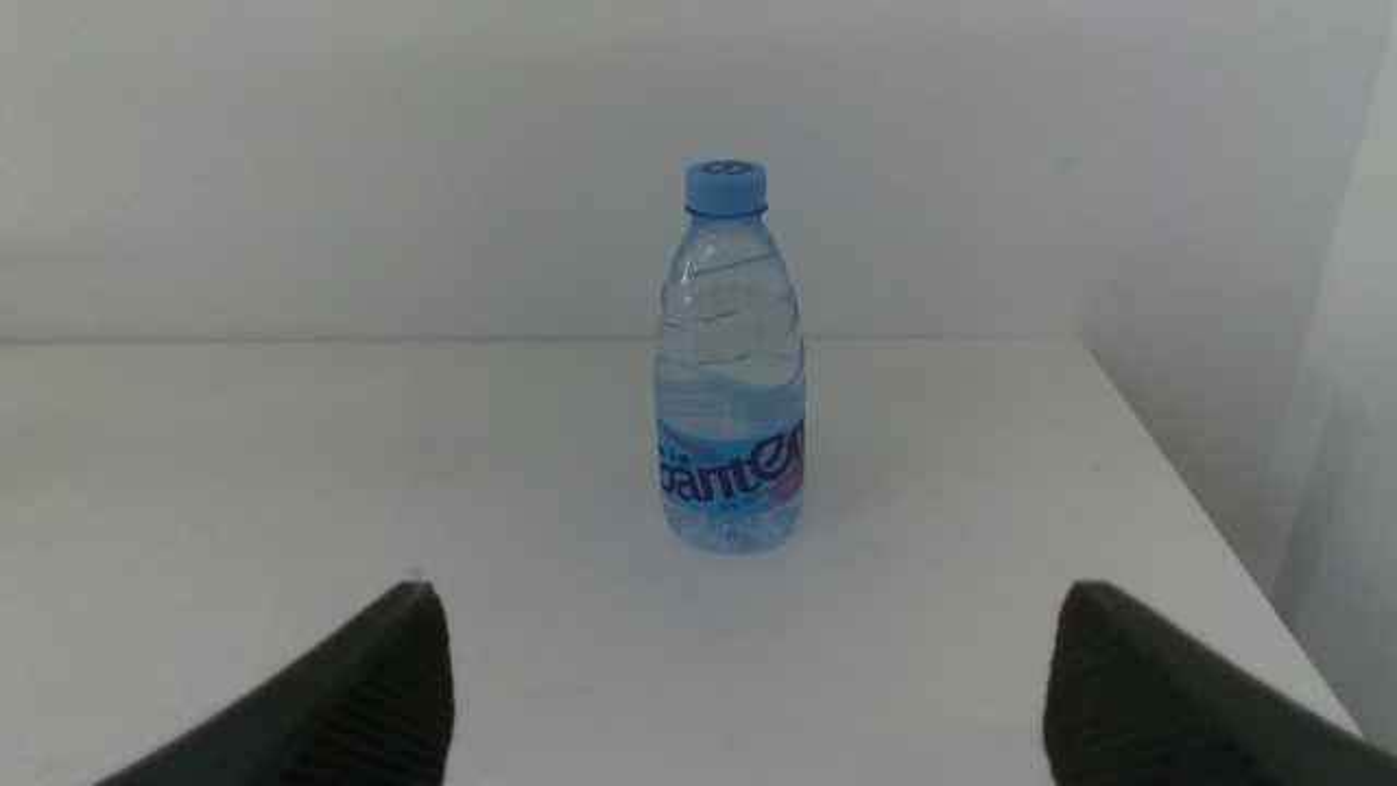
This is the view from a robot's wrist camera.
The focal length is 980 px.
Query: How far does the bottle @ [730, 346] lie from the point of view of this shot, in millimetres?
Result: It's roughly 400 millimetres from the lens.
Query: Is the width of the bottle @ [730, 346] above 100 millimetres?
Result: No
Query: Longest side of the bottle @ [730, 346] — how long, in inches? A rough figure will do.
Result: I'd guess 7 inches.
